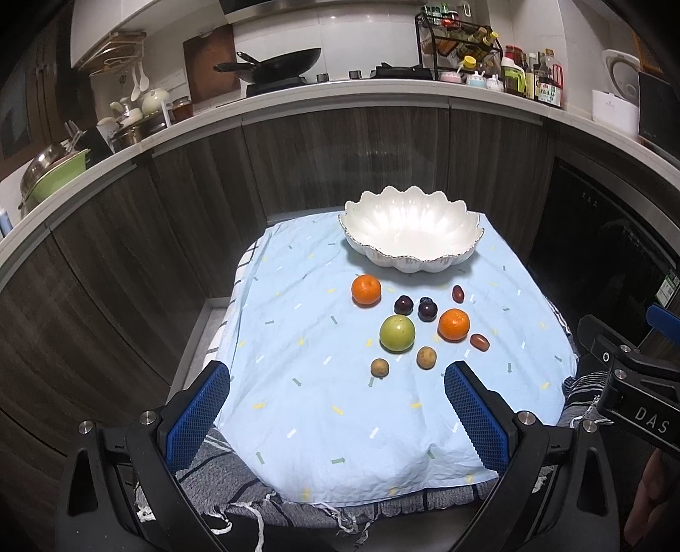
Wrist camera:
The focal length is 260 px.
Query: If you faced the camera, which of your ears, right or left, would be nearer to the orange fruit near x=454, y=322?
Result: Left.
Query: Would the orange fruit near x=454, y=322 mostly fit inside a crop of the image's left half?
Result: No.
